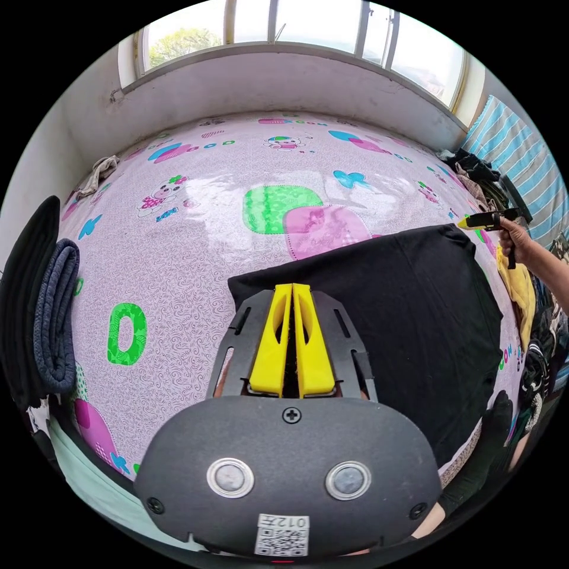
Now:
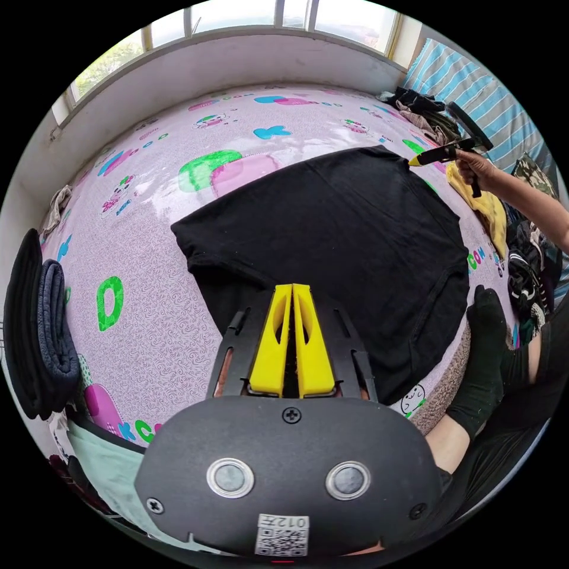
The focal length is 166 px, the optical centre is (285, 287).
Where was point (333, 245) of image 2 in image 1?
[408, 355]
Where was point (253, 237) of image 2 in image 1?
hidden
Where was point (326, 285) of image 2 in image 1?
[391, 401]
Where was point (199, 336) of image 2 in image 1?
hidden
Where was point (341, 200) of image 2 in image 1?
[422, 297]
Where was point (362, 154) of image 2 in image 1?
[440, 236]
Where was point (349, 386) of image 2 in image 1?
on the gripper
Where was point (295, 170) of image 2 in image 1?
[383, 247]
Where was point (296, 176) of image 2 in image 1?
[384, 255]
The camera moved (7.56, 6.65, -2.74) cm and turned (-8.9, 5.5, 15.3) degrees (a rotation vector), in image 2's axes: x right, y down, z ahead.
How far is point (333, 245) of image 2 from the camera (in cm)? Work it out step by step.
Match in image 1: (408, 355)
Lens distortion: too large to triangulate
Estimated depth ≈ 19.4 cm
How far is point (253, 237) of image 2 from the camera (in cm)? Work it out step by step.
Match in image 1: hidden, so can't triangulate
Estimated depth ≈ 19.0 cm
